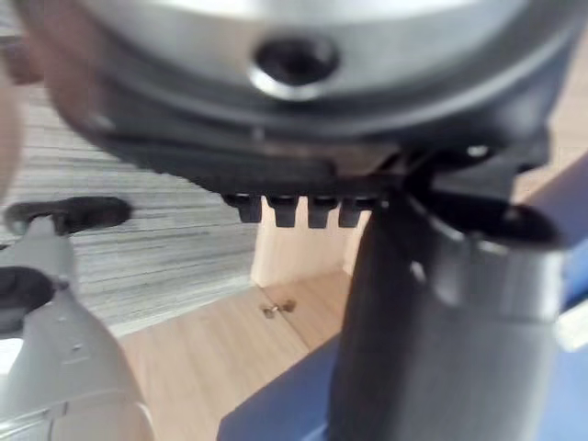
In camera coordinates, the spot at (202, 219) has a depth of 75 centimeters.
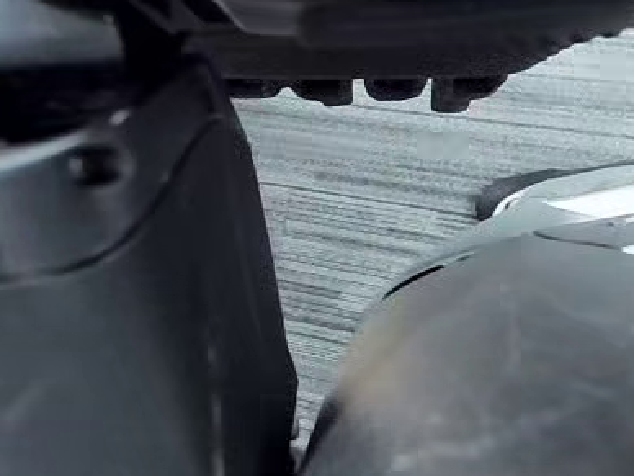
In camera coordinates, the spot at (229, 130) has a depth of 6 centimeters.
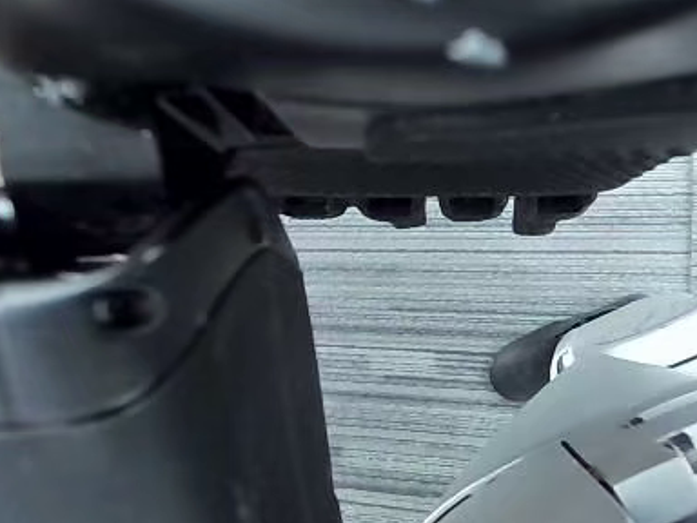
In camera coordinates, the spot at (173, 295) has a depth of 5 centimeters.
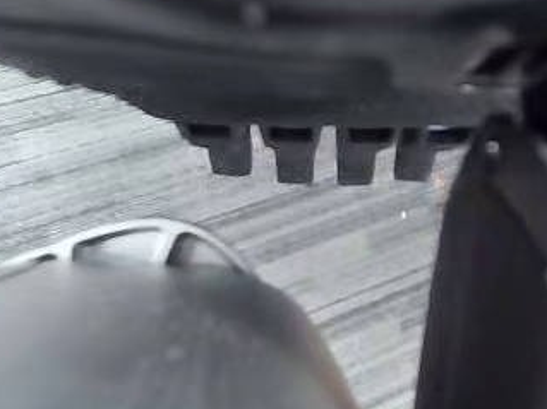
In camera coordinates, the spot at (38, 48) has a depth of 6 centimeters.
